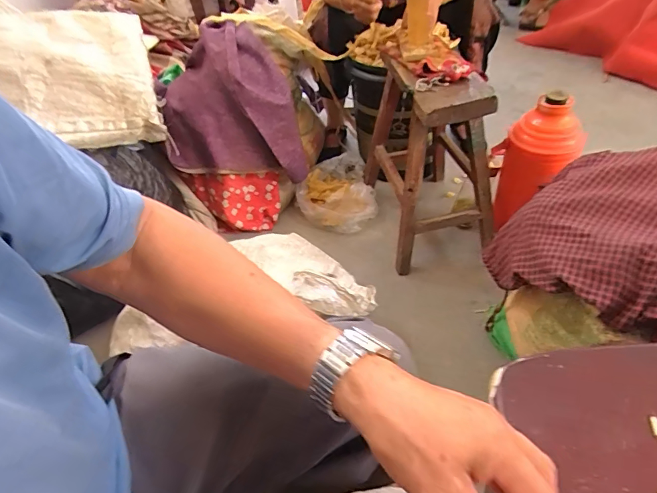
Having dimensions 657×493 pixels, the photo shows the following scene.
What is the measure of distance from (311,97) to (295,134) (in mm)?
444

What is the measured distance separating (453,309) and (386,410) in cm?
80.1

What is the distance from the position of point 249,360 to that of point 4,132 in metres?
0.202

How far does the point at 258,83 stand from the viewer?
3.554 ft

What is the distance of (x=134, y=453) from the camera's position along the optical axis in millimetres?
389

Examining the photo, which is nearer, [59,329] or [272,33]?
[59,329]

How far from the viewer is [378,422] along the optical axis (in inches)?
10.00

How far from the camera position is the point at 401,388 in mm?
262

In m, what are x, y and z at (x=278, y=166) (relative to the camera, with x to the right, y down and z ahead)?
(-0.140, -0.227, 1.210)

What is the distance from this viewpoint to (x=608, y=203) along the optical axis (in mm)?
636

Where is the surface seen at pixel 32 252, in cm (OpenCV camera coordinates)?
(-16.7, 0.3, 24.1)

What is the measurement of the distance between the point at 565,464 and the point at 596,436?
3.7 centimetres

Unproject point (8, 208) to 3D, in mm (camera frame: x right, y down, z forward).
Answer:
(-168, -20, 224)

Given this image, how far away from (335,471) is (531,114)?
84.9 cm

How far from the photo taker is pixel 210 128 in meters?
1.180

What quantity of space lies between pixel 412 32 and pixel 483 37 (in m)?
0.369

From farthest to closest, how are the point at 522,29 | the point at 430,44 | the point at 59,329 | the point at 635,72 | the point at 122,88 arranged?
the point at 522,29 > the point at 635,72 > the point at 430,44 > the point at 122,88 > the point at 59,329

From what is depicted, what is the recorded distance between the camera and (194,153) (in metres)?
1.179

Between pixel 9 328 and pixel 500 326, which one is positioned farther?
pixel 500 326

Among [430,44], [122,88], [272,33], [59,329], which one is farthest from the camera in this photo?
[272,33]

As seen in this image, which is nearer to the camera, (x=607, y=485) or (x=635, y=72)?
(x=607, y=485)

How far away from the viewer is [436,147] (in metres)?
1.241

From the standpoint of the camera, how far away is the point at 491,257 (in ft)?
2.626
